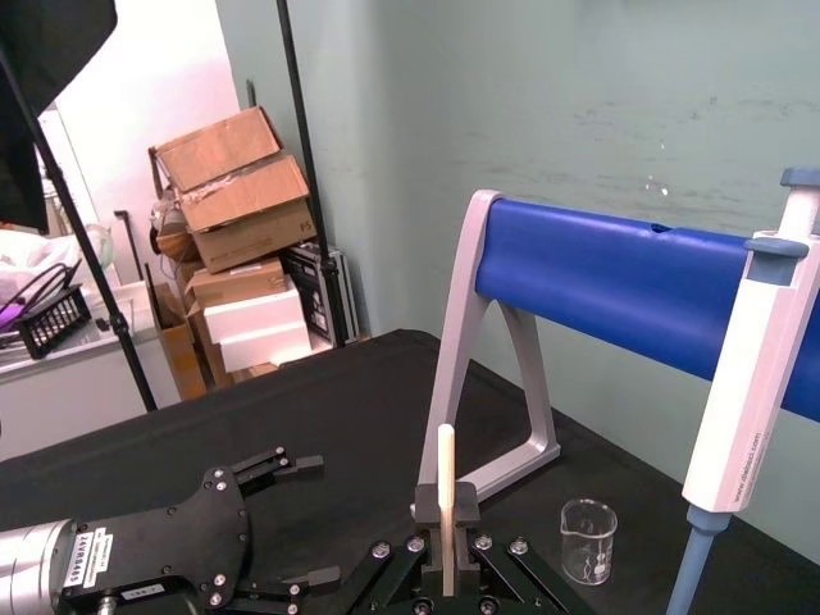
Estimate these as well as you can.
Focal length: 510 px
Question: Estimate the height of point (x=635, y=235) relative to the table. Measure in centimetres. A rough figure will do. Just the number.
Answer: 27

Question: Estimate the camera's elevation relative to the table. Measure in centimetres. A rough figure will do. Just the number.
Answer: 35

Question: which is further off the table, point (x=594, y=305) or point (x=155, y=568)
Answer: point (x=594, y=305)

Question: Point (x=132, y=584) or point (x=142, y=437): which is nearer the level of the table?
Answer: point (x=142, y=437)

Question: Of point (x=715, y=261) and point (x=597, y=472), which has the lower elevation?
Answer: point (x=597, y=472)

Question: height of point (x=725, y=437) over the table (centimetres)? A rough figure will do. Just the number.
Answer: 20

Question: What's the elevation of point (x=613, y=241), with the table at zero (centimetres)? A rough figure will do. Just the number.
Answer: 26

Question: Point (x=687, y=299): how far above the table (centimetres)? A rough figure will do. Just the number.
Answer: 24

